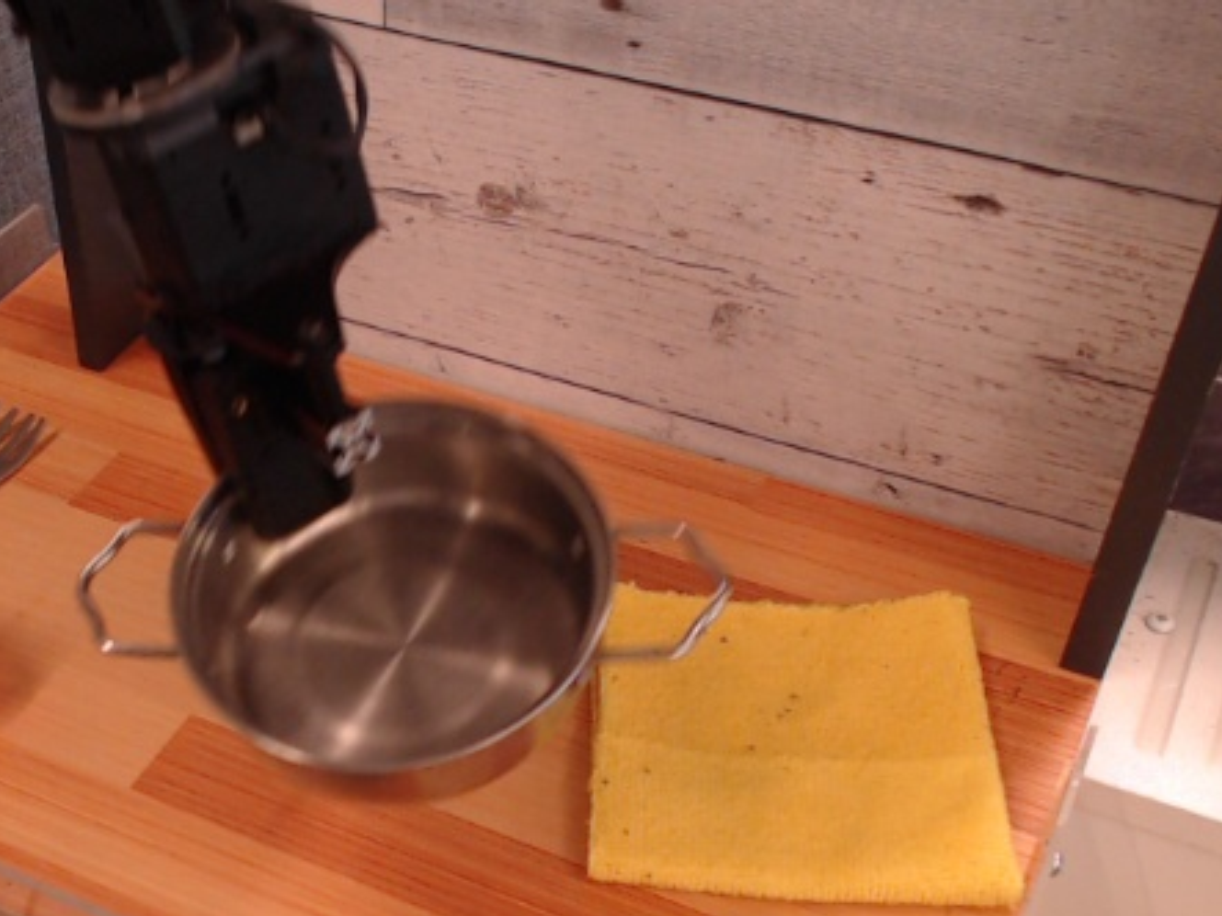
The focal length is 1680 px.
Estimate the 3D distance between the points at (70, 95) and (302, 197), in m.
0.051
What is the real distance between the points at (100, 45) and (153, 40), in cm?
1.1
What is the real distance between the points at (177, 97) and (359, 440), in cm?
7.5
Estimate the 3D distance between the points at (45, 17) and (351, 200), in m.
0.072
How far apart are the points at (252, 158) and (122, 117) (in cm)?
3.0
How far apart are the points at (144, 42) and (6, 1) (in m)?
0.031
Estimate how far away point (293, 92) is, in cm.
34.2
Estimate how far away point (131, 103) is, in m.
0.322
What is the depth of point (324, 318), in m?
0.331
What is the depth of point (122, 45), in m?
0.324
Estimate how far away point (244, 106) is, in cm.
33.8
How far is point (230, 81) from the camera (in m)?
0.334
